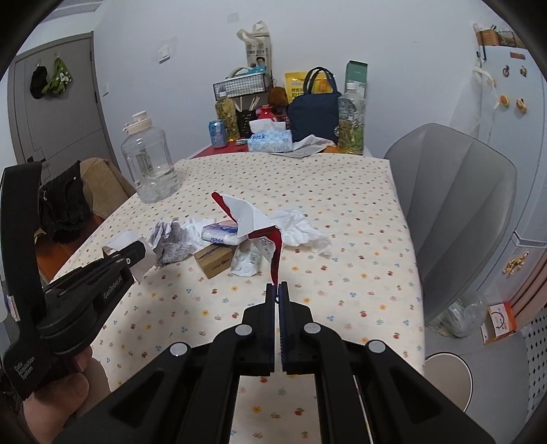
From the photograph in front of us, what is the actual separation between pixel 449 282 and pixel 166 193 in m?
0.76

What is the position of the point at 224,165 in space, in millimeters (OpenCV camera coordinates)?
(-147, -207, 595)

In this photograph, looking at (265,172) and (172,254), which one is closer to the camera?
(172,254)

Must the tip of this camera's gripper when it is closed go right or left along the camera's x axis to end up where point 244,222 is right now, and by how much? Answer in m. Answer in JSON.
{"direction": "left", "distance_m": 0.019}

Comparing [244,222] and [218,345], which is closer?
[218,345]

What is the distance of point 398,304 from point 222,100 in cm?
92.1

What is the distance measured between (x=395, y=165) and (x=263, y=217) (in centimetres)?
63.6

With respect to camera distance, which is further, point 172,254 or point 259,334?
point 172,254

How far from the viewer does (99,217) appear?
22.62 inches

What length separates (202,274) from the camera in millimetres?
273

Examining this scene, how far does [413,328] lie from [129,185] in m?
0.89

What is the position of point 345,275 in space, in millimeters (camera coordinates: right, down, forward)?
(90, 52, 249)

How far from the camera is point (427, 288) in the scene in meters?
0.49

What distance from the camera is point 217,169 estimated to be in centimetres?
57.1

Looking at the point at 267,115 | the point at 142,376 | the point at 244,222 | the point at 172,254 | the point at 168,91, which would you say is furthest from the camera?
the point at 168,91

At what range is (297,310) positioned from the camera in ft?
0.31

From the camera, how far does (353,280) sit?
242 millimetres

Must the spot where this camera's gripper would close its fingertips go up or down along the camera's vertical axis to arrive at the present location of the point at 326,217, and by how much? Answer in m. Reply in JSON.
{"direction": "up", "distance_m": 0.066}

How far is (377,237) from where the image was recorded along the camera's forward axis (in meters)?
0.30

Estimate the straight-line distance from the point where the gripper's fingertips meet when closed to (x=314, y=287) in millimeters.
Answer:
125

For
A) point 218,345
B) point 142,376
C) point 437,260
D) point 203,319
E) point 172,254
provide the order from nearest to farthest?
point 142,376
point 218,345
point 203,319
point 172,254
point 437,260

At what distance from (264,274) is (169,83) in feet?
4.34

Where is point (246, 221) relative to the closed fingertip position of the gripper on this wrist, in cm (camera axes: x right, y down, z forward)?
(-1.8, -4.4, 0.5)

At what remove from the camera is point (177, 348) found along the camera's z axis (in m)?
0.06

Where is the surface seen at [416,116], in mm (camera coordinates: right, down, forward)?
(712, -585, 740)

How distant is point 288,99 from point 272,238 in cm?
86.4

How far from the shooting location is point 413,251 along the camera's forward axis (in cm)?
27.1
